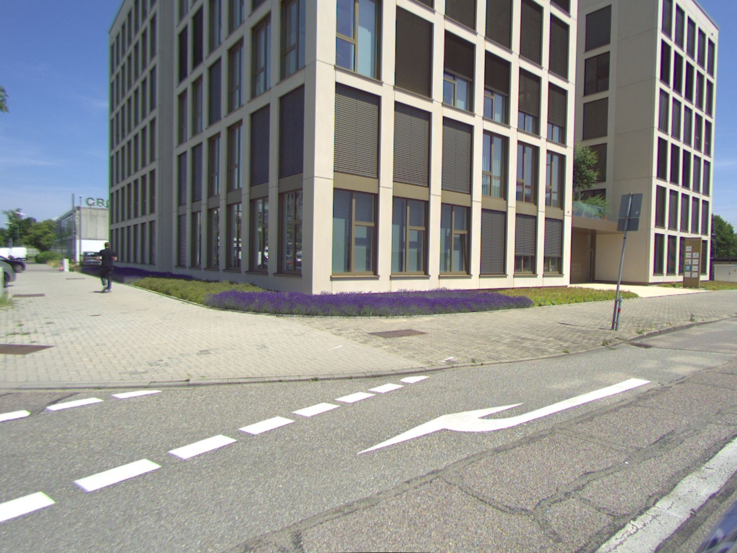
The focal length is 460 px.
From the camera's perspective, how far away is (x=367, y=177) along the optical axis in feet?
54.9

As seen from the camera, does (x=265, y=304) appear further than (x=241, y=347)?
Yes

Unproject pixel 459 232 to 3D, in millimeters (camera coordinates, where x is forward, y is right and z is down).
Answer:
(20440, 4102, -1891)

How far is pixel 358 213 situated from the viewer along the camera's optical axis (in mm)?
17178

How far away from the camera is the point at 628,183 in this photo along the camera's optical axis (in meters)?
34.2

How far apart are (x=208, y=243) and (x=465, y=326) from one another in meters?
17.0

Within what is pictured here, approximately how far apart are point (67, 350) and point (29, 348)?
690 mm

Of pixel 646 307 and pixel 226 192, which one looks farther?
pixel 226 192

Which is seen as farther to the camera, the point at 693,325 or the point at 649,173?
the point at 649,173

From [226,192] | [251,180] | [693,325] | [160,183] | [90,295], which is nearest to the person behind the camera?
[693,325]

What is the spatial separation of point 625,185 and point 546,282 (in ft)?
52.7

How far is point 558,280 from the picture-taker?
2498 centimetres

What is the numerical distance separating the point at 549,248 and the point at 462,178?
302 inches

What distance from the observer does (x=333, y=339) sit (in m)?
9.24

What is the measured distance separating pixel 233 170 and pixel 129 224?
2167 centimetres

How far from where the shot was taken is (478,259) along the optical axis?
20654 millimetres

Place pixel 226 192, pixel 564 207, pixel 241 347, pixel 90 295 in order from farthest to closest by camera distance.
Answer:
pixel 564 207 > pixel 226 192 > pixel 90 295 > pixel 241 347

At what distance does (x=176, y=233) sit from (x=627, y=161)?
3266 cm

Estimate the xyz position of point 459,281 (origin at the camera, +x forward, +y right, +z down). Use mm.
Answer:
(19944, 3984, 199)

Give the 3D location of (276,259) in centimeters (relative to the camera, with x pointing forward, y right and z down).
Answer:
(1774, -352, -64)

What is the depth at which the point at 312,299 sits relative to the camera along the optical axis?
40.7ft

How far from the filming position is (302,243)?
52.4 feet

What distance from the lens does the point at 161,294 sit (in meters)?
17.0
